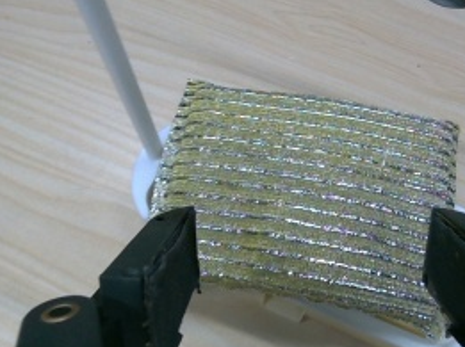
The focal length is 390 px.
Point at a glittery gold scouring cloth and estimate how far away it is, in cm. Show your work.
Position in the image: (312, 177)
Opposite edges: (290, 296), (330, 100)
Span in the image = √((330 - 290)² + (296 - 100)²) = 200 px
Actual span ≈ 8.2 cm
Distance from the camera = focal length × actual span / span in the image = 390 × 8.2 / 200 = 16.0 cm
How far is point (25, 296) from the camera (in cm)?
17.3
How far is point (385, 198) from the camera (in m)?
0.148
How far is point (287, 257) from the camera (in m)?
0.140
